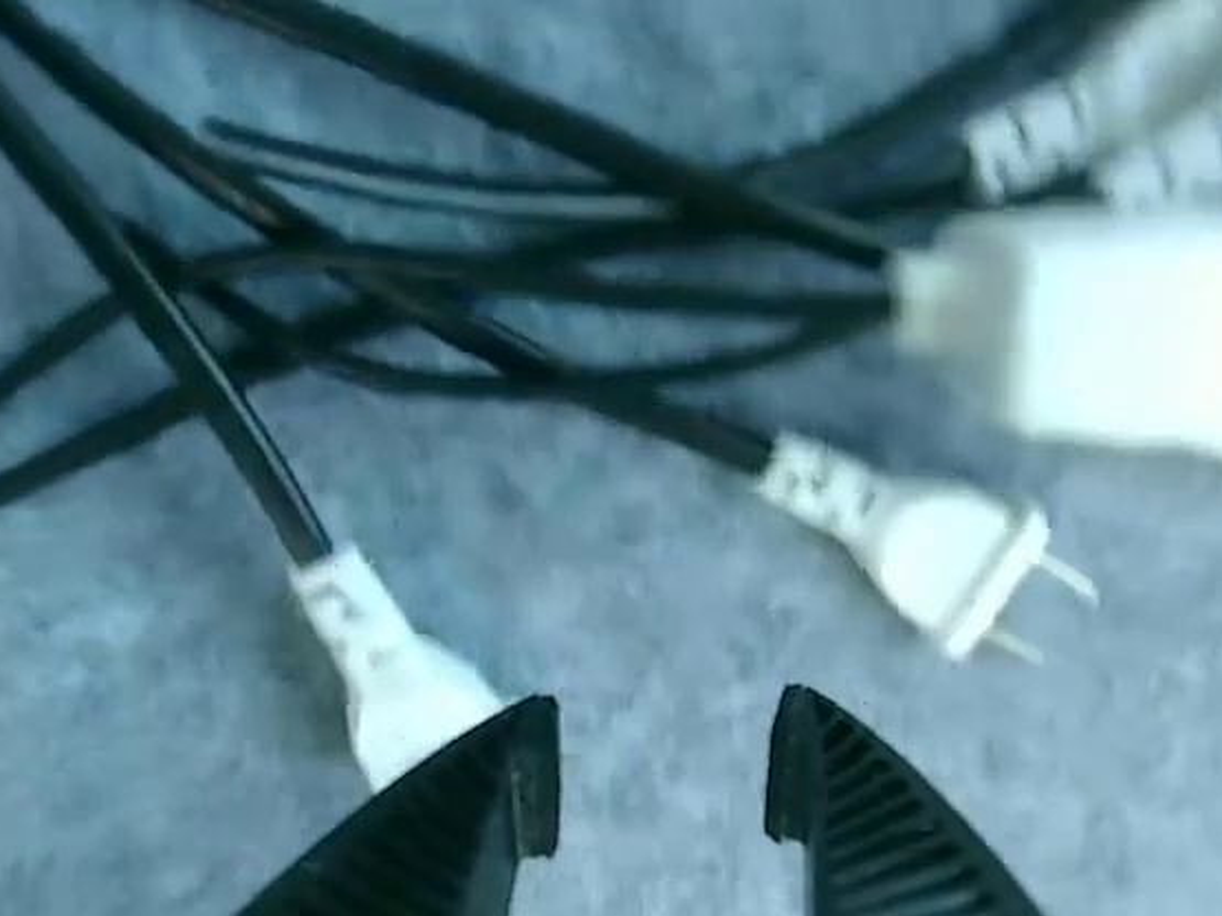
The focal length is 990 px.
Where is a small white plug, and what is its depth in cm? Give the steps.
Location: (947, 549)
Edge pixels: (878, 587), (966, 485)
Span in the image = sqrt((966 - 878)^2 + (587 - 485)^2) = 135 px
True span: about 1.8 cm
Distance from the camera = focal length * true span / span in the image = 990 * 1.8 / 135 = 13.2 cm
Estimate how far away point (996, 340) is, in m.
0.100
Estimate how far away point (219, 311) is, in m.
0.123
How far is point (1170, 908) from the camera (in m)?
0.175
